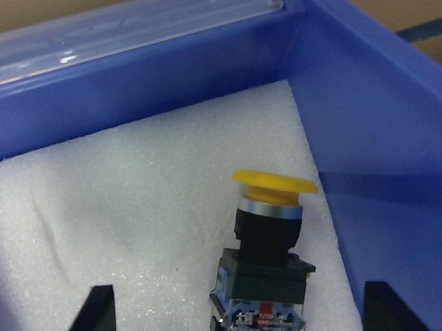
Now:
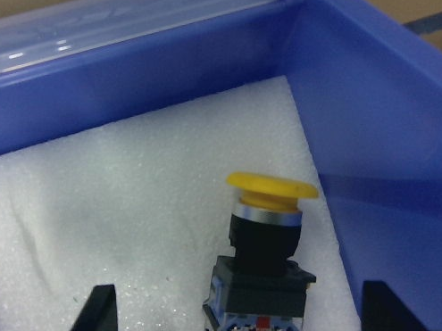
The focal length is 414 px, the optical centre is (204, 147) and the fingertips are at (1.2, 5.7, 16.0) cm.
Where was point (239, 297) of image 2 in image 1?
[244, 284]
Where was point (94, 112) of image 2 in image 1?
[108, 114]
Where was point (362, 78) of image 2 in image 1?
[358, 83]
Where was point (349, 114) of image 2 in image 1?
[346, 116]
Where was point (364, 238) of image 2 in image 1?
[361, 232]
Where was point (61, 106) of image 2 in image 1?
[78, 108]
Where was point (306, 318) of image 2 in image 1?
[306, 307]
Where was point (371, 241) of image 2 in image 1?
[368, 234]
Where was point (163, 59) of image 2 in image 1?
[172, 65]
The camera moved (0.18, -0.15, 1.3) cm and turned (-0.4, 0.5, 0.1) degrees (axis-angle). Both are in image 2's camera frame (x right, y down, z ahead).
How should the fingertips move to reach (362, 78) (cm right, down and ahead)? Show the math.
In image 1: (358, 83)
Lens distortion: small
With the camera's turn undone = (358, 83) rotated by (0.4, -0.5, -0.1) degrees = (354, 80)
Parallax in x = 354 - 362 = -8 px, too small to triangulate
Estimated depth ≈ 14.1 cm
Right of the camera = (x - centre x) × depth / focal length = (362 - 204) × 14.1 / 414 = 5.4 cm
Down from the camera = (y - centre y) × depth / focal length = (78 - 147) × 14.1 / 414 = -2.4 cm
Offset = (right, down, depth) - fingertips = (5.4, -2.4, 14.1) - (1.2, 5.7, 16.0) = (4.2, -8.1, -1.9) cm
If I closed now, would that point be between the fingertips? no
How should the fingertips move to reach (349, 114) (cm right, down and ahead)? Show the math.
In image 1: (346, 116)
Lens distortion: small
With the camera's turn undone = (346, 116) rotated by (0.4, -0.5, -0.1) degrees = (342, 113)
Parallax in x = 342 - 349 = -7 px, too small to triangulate
Estimated depth ≈ 15.6 cm
Right of the camera = (x - centre x) × depth / focal length = (349 - 204) × 15.6 / 414 = 5.5 cm
Down from the camera = (y - centre y) × depth / focal length = (114 - 147) × 15.6 / 414 = -1.2 cm
Offset = (right, down, depth) - fingertips = (5.5, -1.2, 15.6) - (1.2, 5.7, 16.0) = (4.3, -6.9, -0.4) cm
If I closed now, would that point be between the fingertips? no
